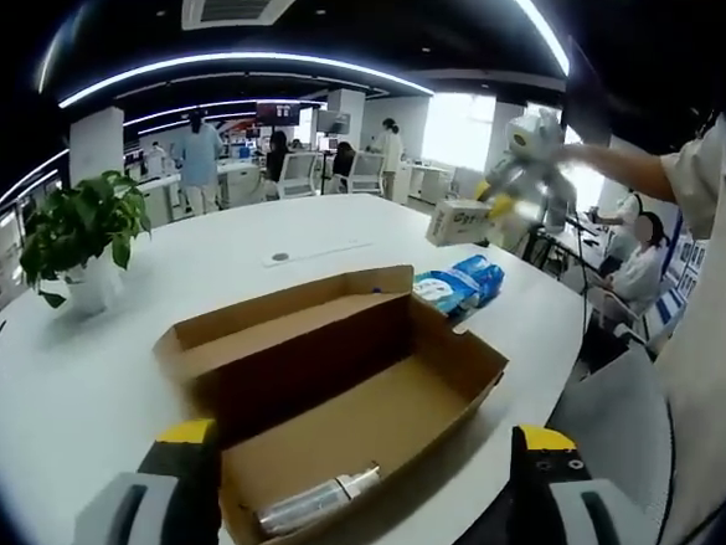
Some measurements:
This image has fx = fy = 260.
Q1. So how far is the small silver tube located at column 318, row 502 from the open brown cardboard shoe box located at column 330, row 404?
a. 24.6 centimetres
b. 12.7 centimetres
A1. b.

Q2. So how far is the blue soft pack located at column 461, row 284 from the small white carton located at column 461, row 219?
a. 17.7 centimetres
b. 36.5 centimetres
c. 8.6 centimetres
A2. a.

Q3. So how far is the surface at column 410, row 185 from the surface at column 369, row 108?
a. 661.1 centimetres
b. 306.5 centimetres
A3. b.

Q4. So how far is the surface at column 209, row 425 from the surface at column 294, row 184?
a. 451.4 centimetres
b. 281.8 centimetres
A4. b.

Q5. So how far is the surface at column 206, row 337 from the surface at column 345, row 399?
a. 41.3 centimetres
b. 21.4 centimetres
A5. b.

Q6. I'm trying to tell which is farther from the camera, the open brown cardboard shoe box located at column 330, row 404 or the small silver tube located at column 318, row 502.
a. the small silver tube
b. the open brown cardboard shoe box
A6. b.

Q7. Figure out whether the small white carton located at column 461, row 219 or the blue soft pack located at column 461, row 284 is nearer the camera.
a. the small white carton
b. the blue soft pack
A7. a.

